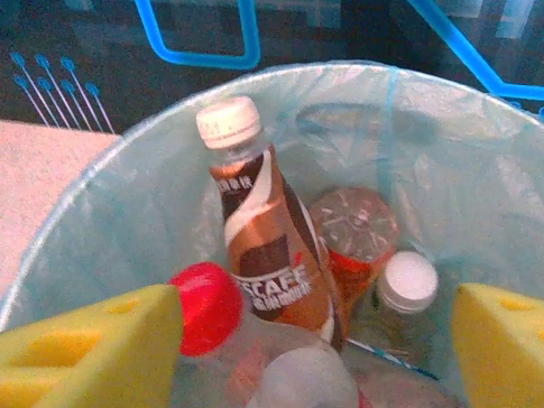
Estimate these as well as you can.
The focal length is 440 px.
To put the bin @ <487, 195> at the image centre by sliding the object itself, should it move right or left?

left

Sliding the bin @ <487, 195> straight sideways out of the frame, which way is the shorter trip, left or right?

right

